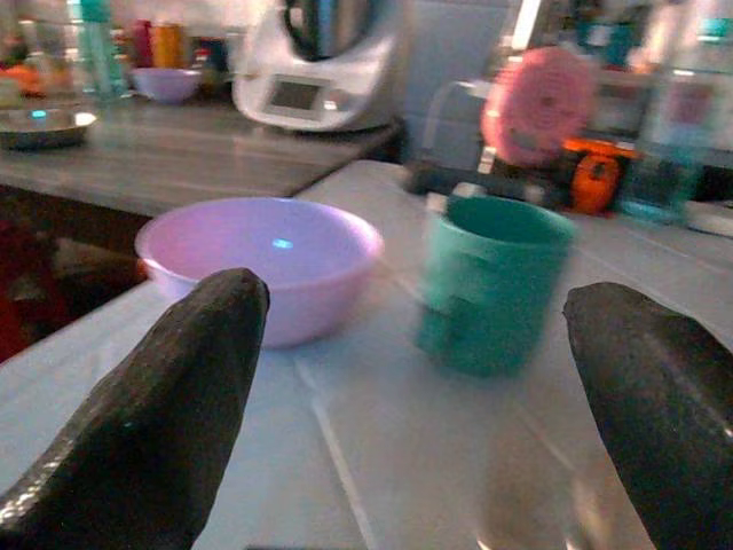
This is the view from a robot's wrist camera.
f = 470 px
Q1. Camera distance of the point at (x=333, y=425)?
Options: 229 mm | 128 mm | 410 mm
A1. 229 mm

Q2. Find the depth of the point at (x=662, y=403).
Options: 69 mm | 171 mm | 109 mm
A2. 69 mm

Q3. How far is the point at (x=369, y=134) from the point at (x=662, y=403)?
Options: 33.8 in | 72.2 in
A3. 33.8 in

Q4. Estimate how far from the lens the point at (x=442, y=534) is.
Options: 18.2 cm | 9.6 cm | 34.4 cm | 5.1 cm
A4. 18.2 cm

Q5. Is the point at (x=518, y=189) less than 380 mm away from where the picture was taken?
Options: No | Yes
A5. No

